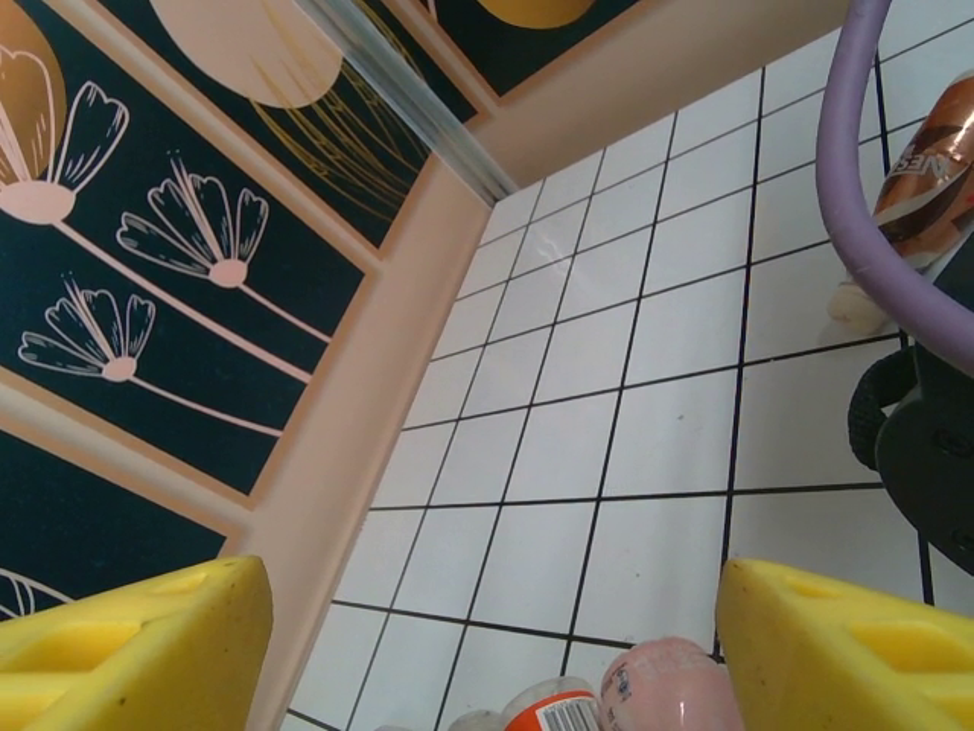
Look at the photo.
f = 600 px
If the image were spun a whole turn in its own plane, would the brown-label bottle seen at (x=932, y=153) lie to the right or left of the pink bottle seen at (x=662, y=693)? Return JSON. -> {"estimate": "right"}
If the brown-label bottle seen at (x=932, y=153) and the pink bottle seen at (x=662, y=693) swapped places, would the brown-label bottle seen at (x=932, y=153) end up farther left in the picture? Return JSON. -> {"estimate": "yes"}
